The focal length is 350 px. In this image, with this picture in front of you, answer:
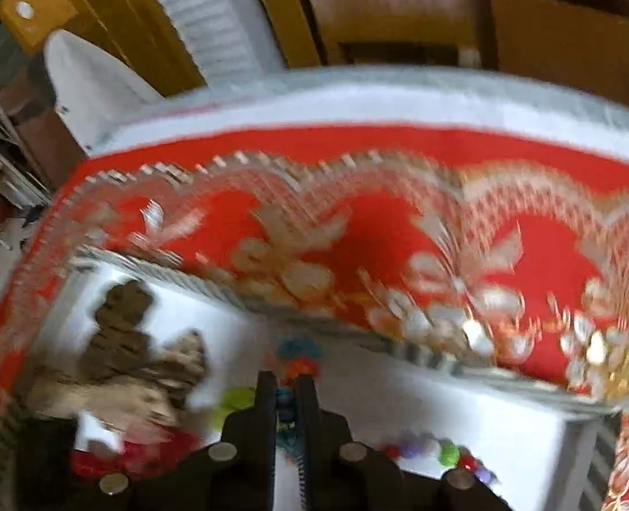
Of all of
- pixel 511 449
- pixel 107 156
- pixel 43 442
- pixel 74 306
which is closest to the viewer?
pixel 511 449

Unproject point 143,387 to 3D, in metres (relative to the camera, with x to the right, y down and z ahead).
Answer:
(-0.081, 0.062, 0.142)

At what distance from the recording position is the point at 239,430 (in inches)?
3.27

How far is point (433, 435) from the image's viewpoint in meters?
0.135

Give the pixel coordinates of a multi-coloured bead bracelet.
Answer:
(295, 354)

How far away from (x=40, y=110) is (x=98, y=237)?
2.426ft

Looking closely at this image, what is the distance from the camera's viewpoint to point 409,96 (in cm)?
27.2

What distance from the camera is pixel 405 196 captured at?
215 millimetres

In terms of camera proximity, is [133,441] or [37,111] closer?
[133,441]

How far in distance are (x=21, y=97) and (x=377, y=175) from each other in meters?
0.979

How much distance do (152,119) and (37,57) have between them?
553 millimetres

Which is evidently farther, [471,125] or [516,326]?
[471,125]

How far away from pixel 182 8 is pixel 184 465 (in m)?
0.994

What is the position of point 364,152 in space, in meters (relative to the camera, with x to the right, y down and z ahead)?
(0.037, -0.075, 0.246)

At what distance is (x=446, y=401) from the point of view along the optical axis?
142 mm

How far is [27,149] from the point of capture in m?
0.751

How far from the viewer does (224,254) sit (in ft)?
0.738

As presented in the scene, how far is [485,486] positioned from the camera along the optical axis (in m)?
0.059
